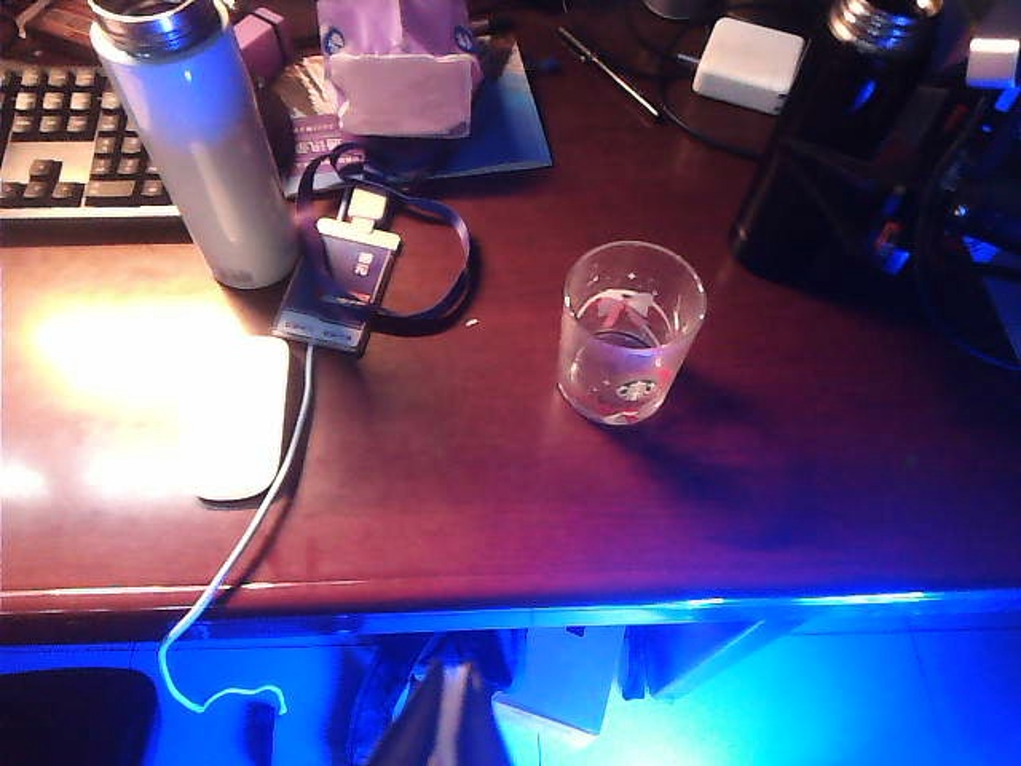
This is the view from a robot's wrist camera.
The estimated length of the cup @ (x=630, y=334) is 11.4 cm.
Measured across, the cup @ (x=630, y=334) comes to 7.5 cm.
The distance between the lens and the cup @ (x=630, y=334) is 45.9 cm.
